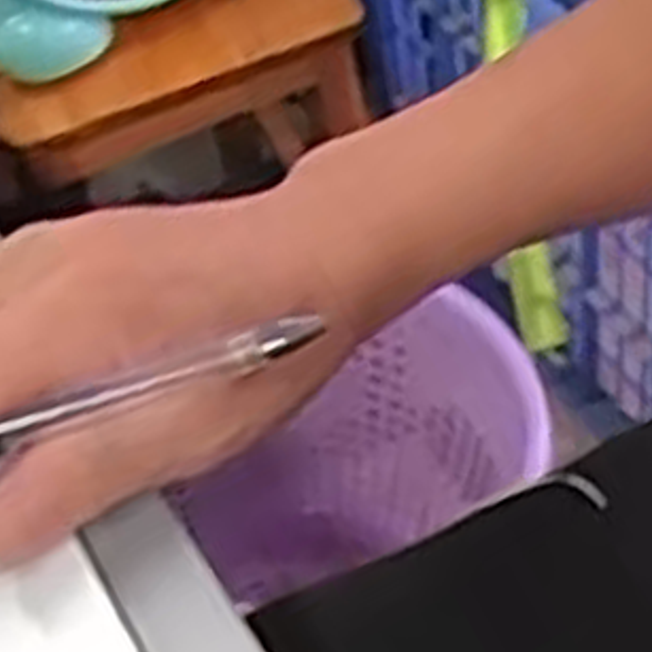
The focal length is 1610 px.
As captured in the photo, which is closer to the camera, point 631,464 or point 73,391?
point 73,391

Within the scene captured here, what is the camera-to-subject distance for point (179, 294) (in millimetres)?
365

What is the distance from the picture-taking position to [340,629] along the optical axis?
48.9 centimetres

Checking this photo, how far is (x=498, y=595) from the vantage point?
0.492 meters

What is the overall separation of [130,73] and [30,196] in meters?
0.091

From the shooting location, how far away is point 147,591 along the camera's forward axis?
1.200ft

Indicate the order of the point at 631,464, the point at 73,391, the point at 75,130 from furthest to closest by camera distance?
the point at 75,130, the point at 631,464, the point at 73,391

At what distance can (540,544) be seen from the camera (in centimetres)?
49.4

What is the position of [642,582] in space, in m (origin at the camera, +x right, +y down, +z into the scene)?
(0.096, 0.078, 0.489)

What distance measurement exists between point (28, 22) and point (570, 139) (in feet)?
1.825

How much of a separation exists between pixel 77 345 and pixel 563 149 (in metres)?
0.144

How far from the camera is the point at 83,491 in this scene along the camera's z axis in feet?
1.164

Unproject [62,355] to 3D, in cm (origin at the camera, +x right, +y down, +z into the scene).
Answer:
(-5.7, 0.6, 35.0)

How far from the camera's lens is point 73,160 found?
3.060ft

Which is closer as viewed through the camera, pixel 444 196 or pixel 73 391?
pixel 73 391

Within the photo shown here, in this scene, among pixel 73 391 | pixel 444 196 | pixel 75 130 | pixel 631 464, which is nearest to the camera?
pixel 73 391

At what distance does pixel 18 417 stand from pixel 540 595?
7.96 inches

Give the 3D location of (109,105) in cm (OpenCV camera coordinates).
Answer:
(-12.3, -12.6, 91.5)

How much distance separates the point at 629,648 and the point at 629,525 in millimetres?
37

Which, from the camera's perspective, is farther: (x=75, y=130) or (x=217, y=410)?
(x=75, y=130)

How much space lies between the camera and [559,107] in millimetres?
418

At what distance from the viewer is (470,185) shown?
0.408m

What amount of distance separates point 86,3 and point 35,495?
0.612 meters
